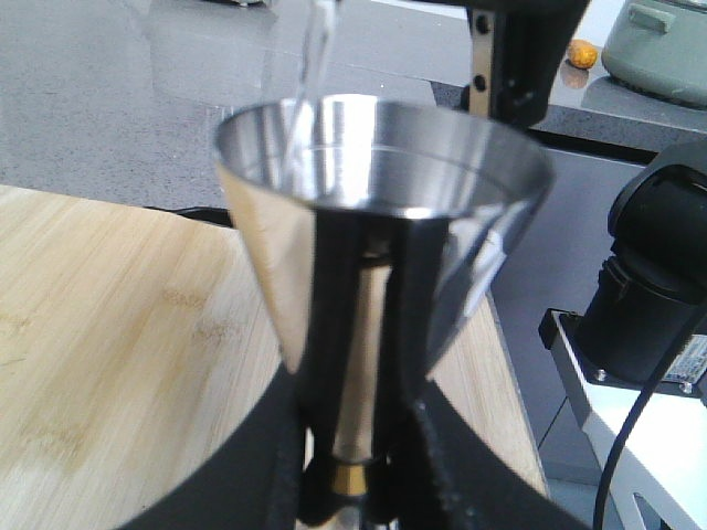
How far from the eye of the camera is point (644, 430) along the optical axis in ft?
1.230

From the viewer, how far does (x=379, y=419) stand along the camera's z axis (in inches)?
3.21

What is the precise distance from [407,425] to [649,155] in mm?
806

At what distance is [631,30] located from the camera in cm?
85.4

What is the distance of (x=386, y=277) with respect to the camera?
6.4cm

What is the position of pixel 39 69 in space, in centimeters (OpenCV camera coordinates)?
(-28.9, -15.9, 50.4)

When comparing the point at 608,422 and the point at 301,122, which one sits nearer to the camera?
the point at 301,122

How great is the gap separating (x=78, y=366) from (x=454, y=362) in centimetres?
15.2

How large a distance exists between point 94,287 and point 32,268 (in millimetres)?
31

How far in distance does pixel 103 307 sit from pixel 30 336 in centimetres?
2.9

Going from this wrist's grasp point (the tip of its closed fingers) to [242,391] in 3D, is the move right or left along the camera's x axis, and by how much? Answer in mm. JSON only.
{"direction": "left", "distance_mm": 42}

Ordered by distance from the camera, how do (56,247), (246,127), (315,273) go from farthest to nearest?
(56,247) → (246,127) → (315,273)

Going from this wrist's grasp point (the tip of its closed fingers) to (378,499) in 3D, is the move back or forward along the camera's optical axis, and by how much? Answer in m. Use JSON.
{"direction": "back", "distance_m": 0.043}

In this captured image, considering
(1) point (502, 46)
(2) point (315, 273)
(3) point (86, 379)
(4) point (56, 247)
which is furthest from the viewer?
(4) point (56, 247)

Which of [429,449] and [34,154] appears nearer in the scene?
[429,449]

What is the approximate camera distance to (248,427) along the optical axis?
0.077 meters

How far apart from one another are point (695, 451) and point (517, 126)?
332 mm

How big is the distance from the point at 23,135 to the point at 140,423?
0.961ft

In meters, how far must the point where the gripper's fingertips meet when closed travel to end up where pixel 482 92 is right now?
0.088

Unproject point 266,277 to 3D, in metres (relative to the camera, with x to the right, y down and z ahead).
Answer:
(-0.012, 0.005, 0.076)

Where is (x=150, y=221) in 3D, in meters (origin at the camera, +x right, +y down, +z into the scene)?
(-0.110, -0.011, 0.295)

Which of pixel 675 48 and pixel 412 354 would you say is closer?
pixel 412 354

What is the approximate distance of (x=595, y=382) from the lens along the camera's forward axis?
1.343 feet

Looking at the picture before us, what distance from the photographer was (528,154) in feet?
0.336

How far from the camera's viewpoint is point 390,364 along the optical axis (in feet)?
0.248

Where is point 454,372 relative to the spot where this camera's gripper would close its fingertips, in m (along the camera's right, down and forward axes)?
(0.044, 0.023, 0.120)

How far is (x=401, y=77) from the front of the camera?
0.716 metres
